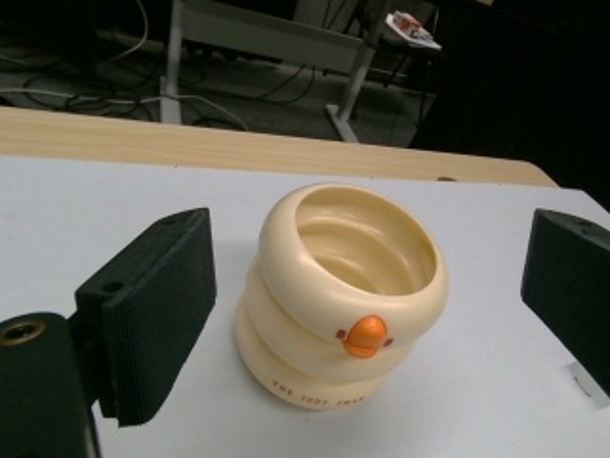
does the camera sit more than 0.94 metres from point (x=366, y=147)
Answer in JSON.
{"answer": false}
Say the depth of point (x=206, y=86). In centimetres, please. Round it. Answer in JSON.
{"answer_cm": 182}
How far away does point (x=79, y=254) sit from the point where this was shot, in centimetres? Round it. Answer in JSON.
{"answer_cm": 28}
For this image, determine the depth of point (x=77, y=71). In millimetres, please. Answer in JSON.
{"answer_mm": 1577}
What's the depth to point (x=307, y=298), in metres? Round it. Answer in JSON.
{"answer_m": 0.18}
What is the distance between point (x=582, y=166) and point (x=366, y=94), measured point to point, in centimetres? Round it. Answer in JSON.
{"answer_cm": 147}
